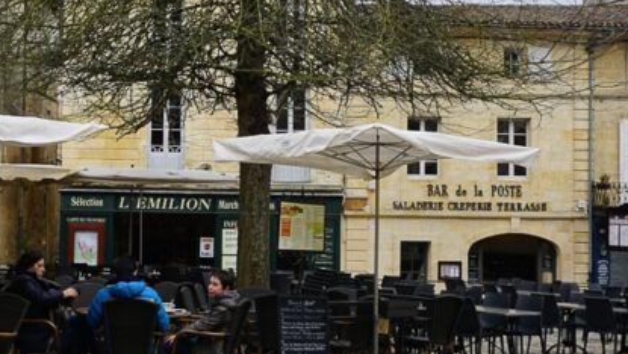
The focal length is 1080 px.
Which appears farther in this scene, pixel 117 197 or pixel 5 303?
pixel 117 197

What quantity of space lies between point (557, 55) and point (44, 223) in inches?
552

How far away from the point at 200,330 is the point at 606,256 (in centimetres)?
2328

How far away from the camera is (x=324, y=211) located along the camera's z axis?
88.7 ft

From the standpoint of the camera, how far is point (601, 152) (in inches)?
1210

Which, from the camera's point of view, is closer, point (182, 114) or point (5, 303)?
point (5, 303)

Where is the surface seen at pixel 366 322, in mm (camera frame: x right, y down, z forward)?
(486, 1378, 10451)

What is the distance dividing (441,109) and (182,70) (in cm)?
320

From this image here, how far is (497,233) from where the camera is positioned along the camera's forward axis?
29771 mm

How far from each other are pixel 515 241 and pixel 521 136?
10.6 feet

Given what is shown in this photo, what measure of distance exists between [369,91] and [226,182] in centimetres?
718

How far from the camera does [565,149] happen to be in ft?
98.7

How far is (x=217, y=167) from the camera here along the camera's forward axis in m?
27.0

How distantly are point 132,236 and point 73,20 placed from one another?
612 inches

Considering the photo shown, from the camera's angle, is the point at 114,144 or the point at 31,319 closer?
the point at 31,319

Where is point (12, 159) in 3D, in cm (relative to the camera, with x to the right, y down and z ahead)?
(-773, -43, 2702)

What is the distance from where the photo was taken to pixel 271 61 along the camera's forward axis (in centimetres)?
1181

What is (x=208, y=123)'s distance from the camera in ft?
88.5

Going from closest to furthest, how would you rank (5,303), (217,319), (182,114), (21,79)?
(5,303) → (217,319) → (21,79) → (182,114)

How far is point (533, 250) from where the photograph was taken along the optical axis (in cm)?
3124

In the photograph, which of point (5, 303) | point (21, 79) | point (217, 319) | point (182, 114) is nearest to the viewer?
point (5, 303)

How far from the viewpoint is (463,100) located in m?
12.3

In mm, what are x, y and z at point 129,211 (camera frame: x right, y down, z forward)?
(-4610, 855, 26640)
